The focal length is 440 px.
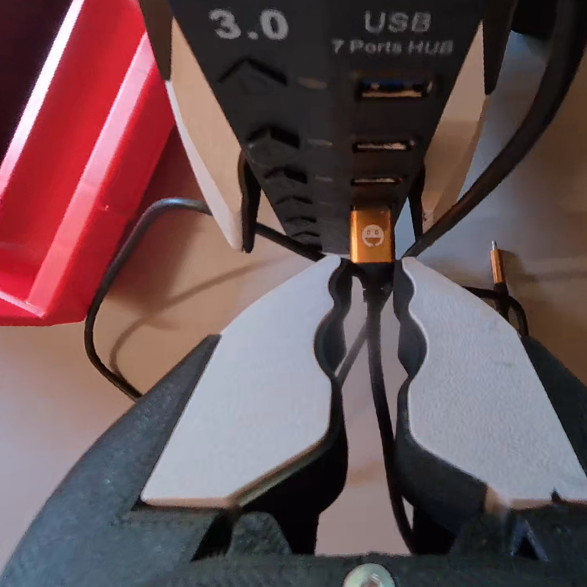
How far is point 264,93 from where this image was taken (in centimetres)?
8.5

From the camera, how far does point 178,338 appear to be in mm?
278

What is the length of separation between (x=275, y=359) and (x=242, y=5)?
6.0 cm

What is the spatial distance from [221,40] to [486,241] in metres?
0.199

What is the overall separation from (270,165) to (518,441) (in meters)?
0.085

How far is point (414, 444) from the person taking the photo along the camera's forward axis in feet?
0.226

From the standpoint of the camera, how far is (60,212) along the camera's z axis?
11.80 inches

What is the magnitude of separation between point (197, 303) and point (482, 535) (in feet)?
0.774

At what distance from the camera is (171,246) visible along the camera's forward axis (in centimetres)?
28.1

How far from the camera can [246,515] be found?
0.063 meters

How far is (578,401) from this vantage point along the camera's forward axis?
0.234 feet

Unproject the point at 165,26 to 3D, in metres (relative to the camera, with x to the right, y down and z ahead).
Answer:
(-0.033, -0.071, 0.126)

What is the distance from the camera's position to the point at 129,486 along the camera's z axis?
7.0 centimetres

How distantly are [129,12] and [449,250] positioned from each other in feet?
0.796

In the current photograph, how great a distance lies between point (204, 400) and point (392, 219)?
85 millimetres

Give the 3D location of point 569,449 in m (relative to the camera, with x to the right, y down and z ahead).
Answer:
(0.045, 0.025, 0.064)

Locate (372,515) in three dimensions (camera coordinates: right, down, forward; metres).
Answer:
(0.046, 0.125, 0.243)

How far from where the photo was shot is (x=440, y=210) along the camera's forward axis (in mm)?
145
